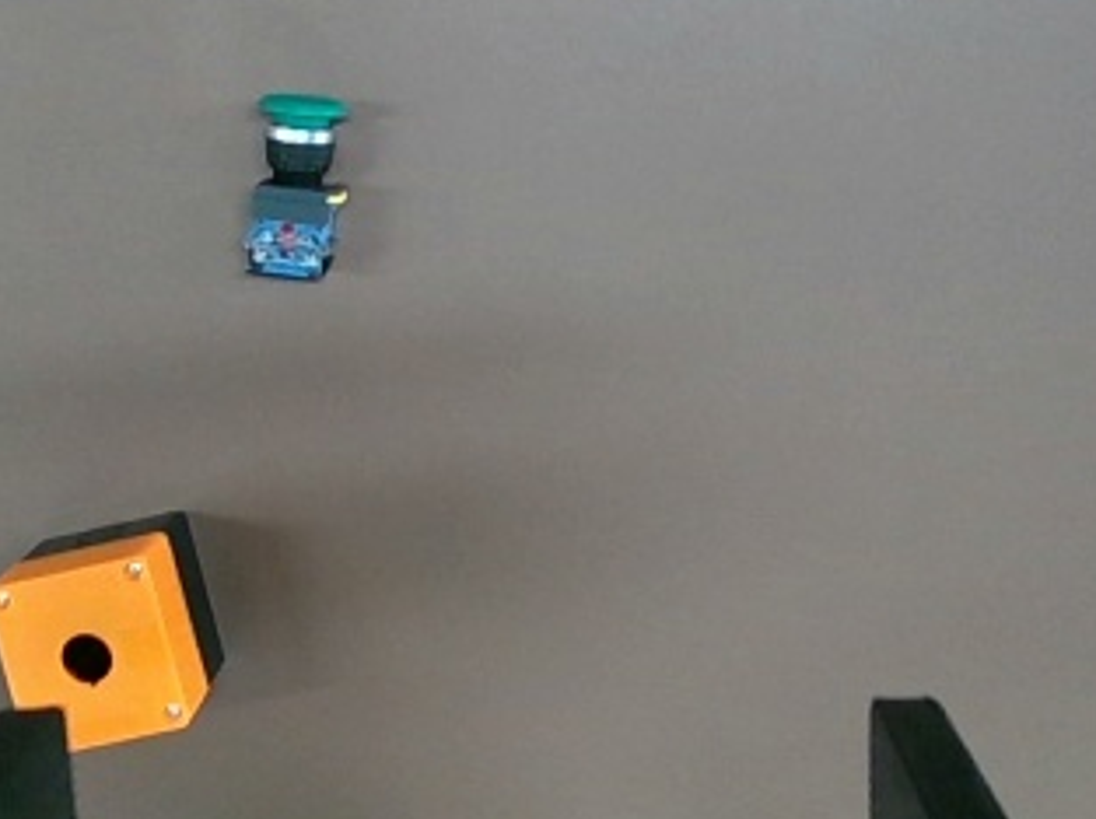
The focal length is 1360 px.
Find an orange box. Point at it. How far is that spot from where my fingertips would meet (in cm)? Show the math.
Where the fingertips would meet: at (471, 726), depth ≈ 16.4 cm
Orange box: at (106, 631), depth ≈ 56.7 cm
Ahead = object depth − fingertip depth = 56.7 − 16.4 = 40.3 cm
Right of the fingertips ≈ -18.0 cm
Down from the fingertips ≈ 10.8 cm
Distance = √(ahead² + right² + down²) = √(40.3² + (-18.0)² + 10.8²) = 45.4 cm
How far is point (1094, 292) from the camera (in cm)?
61.4
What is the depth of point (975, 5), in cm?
59.9
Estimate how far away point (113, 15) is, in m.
0.601
